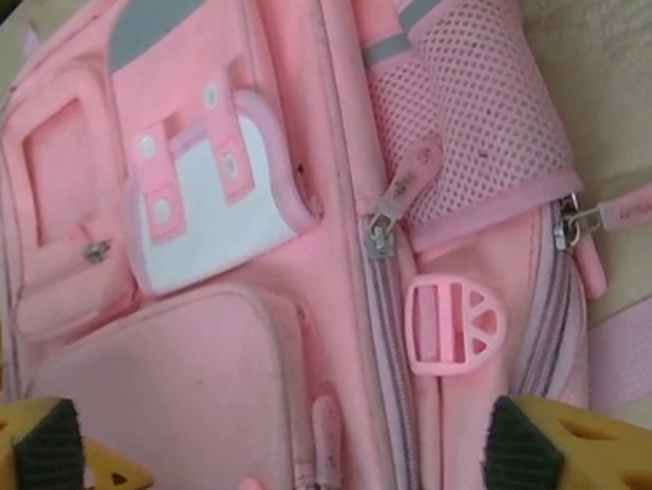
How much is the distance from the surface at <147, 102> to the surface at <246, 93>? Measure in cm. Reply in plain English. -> Straight-line distance, the surface at <147, 102> to the surface at <246, 93>: 7.8 cm.
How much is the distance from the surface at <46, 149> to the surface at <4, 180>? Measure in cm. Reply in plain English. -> Straight-line distance, the surface at <46, 149> to the surface at <4, 180>: 4.9 cm.
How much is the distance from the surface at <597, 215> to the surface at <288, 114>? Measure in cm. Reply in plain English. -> Straight-line distance, the surface at <597, 215> to the surface at <288, 114>: 12.3 cm.
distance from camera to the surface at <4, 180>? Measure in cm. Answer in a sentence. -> From the lens, the surface at <4, 180> is about 44.5 cm away.
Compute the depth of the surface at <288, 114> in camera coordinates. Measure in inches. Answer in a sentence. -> Measured from the camera, the surface at <288, 114> is 10.9 in away.
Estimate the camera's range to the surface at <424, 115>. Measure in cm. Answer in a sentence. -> The surface at <424, 115> lies at roughly 24.1 cm from the camera.
